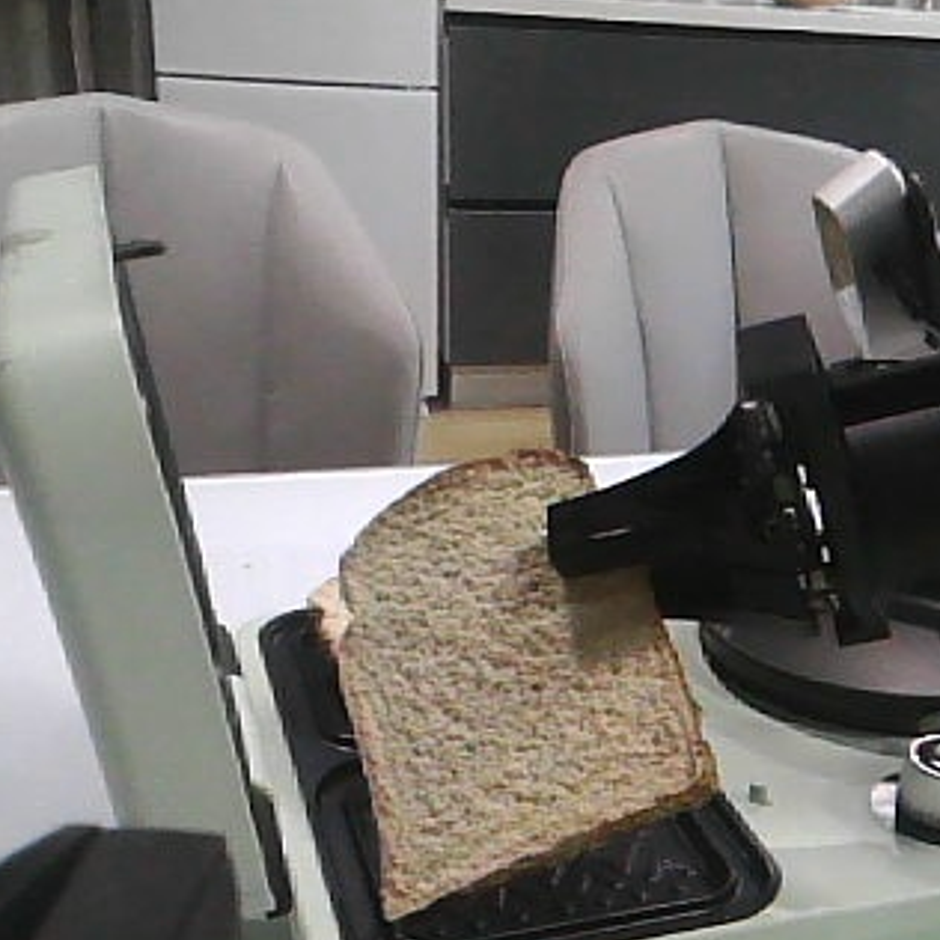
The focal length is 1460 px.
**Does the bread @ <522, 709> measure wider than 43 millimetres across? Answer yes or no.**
yes

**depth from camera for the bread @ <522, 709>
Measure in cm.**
about 42.6 centimetres

